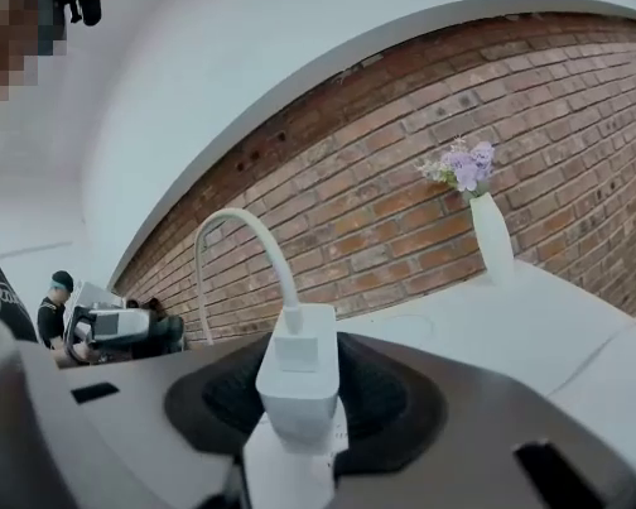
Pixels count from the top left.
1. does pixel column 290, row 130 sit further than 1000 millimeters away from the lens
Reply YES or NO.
NO
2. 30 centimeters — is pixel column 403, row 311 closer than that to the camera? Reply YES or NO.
NO
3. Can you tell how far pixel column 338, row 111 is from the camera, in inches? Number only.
19.1
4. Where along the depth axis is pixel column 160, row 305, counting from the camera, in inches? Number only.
42.6
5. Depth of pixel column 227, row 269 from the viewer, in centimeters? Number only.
75.8
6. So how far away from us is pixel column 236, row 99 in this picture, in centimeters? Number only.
42.6
